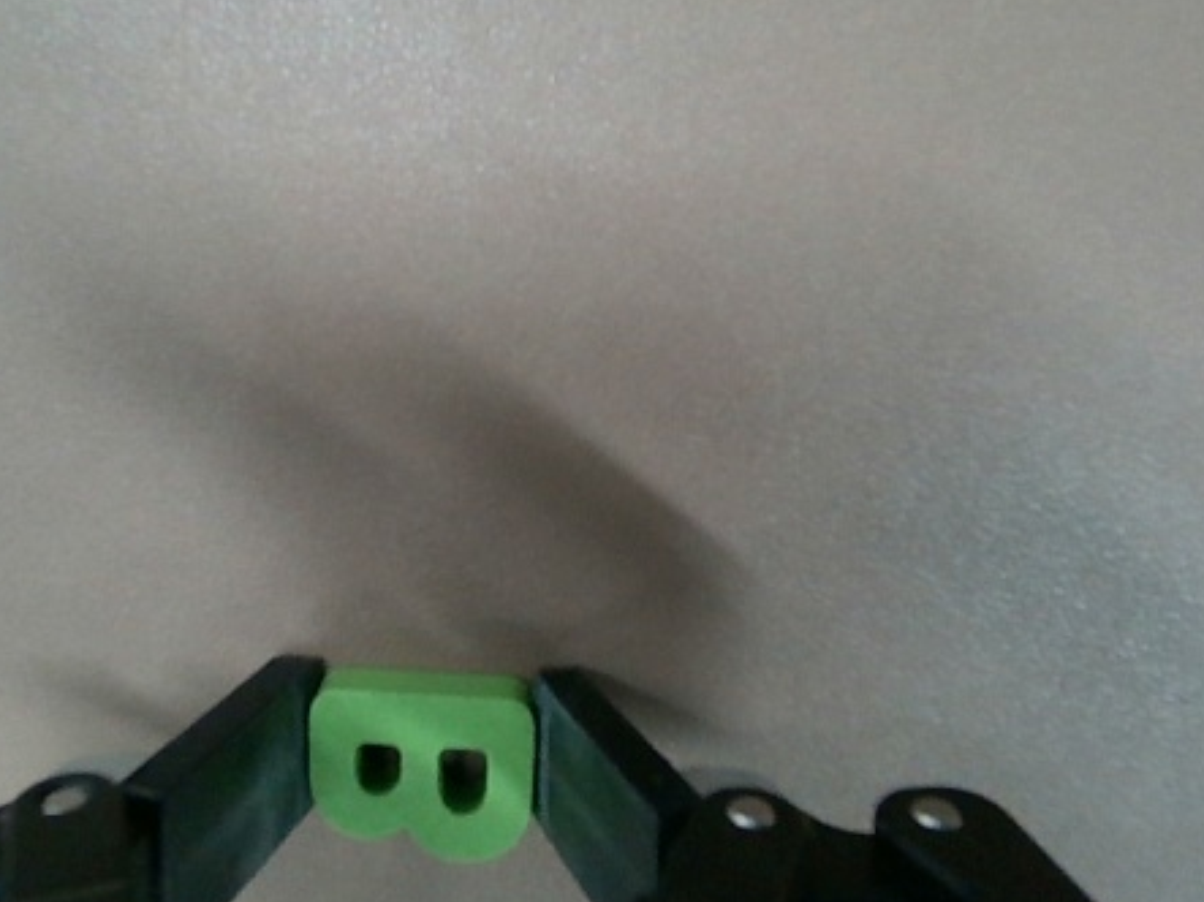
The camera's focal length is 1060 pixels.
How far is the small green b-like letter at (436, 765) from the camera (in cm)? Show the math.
Physical size ≈ 3.0 cm
Endpoints: (311, 759), (533, 771)
Size in the image = √((533 − 311)² + (771 − 759)²) = 222 px
Distance = focal length × physical size ÷ size in the image = 1060 × 3.0 ÷ 222 = 14.3 cm
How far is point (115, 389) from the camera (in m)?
0.145
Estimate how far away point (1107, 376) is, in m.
0.140
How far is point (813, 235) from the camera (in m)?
0.139
